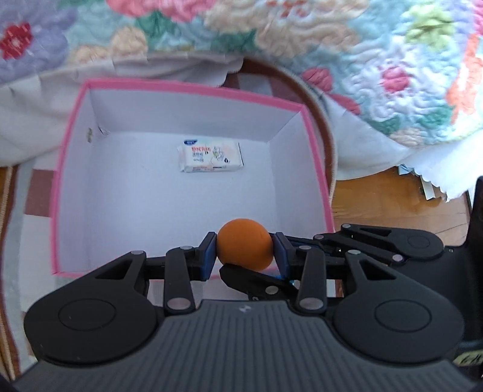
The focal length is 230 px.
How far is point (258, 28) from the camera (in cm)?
19.5
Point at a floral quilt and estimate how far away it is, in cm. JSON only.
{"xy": [392, 75], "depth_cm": 20.3}
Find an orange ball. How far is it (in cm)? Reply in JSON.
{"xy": [244, 244], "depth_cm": 12.9}
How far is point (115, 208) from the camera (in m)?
0.25
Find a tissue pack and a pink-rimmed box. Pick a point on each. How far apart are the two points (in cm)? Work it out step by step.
Tissue pack: at (211, 158), depth ≈ 30.2 cm
Pink-rimmed box: at (193, 87), depth ≈ 22.9 cm
Gap across the image ≈ 7.3 cm
Depth gap = 30.2 - 22.9 = 7.3 cm
Distance = √(gap across the image² + depth gap²) = √(7.3² + 7.3²) = 10.3 cm
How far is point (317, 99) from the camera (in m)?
0.29
